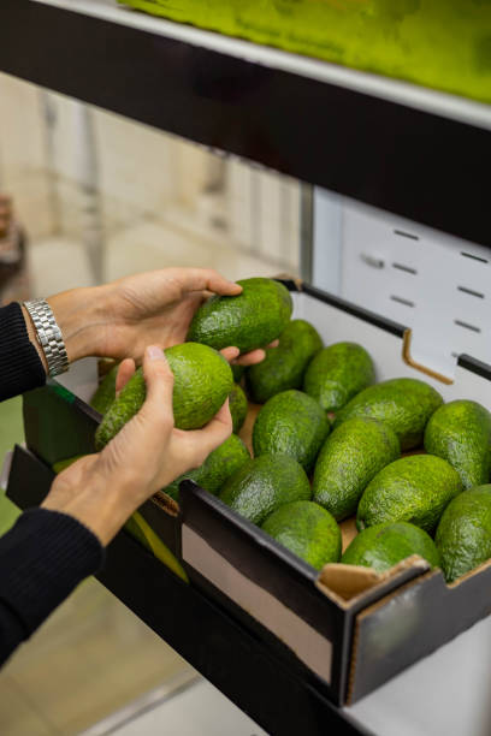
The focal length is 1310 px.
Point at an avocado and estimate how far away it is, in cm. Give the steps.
Location: (188, 391)
Edge pixels: (95, 433), (229, 367)
Size in pixels = sqrt((229 - 95)**2 + (433 - 367)**2) = 149 px
Real size ~ 10.3 cm
Distance = focal length * real size / size in pixels = 1310 * 10.3 / 149 = 90.6 cm
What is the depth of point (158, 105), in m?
0.710
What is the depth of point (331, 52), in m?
0.670
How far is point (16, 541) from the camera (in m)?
0.833
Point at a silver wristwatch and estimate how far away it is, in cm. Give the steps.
Location: (48, 336)
Edge pixels: (35, 300), (61, 372)
Size in pixels = sqrt((61 - 35)**2 + (372 - 300)**2) = 77 px
Real size ~ 6.2 cm
Distance = focal length * real size / size in pixels = 1310 * 6.2 / 77 = 105.5 cm
